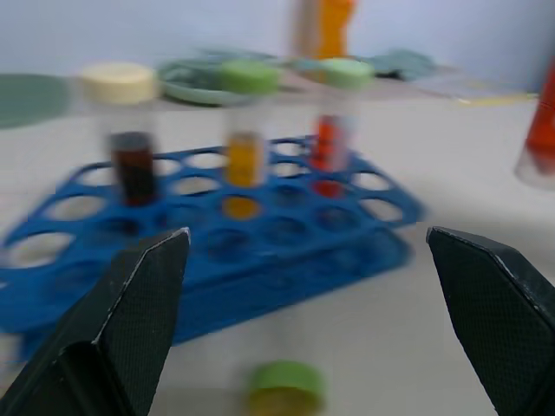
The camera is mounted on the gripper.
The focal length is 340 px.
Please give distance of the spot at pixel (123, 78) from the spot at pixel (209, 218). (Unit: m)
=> around 0.086 meters
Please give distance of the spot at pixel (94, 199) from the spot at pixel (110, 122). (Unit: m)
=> around 0.061 meters
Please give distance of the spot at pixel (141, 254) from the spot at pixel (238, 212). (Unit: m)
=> around 0.142 meters
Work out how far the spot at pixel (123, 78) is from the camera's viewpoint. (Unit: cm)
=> around 17.2 centimeters
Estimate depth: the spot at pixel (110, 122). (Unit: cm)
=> around 17.7 centimeters
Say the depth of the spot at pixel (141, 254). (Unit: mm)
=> around 74 millimeters
